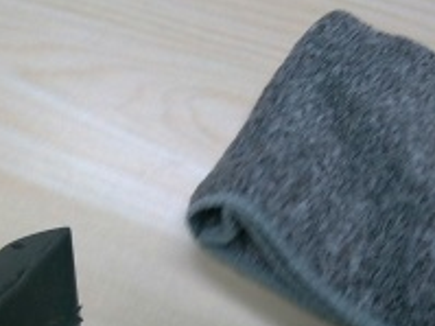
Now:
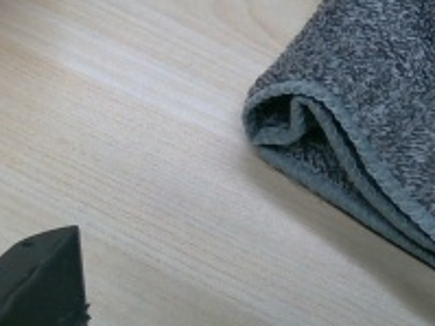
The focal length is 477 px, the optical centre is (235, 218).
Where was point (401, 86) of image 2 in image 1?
[321, 181]
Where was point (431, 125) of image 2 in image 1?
[345, 217]
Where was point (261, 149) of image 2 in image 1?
[205, 246]
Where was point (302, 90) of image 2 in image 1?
[228, 204]
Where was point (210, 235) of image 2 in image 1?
[165, 325]
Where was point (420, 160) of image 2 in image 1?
[336, 250]
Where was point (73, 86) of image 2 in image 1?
[41, 199]
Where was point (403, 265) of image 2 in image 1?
out of view
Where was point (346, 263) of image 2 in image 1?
out of view
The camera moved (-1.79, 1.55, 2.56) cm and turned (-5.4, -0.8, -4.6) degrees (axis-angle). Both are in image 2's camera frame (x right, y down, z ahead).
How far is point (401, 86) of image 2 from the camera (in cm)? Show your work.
Match in image 1: (321, 181)
Lens distortion: small
Without the rotation = (321, 181) rotated by (5.4, 0.8, 4.6) degrees = (333, 143)
Disparity in x = 333 - 401 = -68 px
Pixels from centre = 333 - 235 = 98 px
Depth = (focal length * move right - pixels from centre * move ahead) / disparity = (477 * (-1.79) - 98 * 2.56) / (-68) = (-853.83 - 250.88) / (-68) = -1104.71 / (-68) = 16.2 cm
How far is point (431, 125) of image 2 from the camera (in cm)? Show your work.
Match in image 1: (345, 217)
Lens distortion: small
Without the rotation = (345, 217) rotated by (5.4, 0.8, 4.6) degrees = (354, 181)
Disparity in x = 354 - 431 = -77 px
Pixels from centre = 354 - 235 = 119 px
Depth = (focal length * move right - pixels from centre * move ahead) / disparity = (477 * (-1.79) - 119 * 2.56) / (-77) = (-853.83 - 304.64) / (-77) = -1158.47 / (-77) = 15.0 cm
